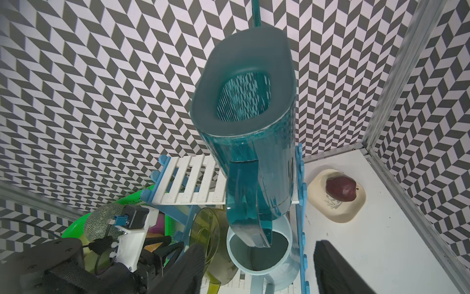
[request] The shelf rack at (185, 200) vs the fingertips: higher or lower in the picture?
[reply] Higher.
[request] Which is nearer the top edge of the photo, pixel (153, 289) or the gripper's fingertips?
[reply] The gripper's fingertips.
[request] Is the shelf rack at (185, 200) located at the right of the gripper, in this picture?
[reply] No.
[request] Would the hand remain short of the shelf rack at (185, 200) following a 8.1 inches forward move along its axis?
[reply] No.
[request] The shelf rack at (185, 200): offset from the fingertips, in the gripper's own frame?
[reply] 4.1 inches left, then 4.5 inches down, then 6.4 inches forward.
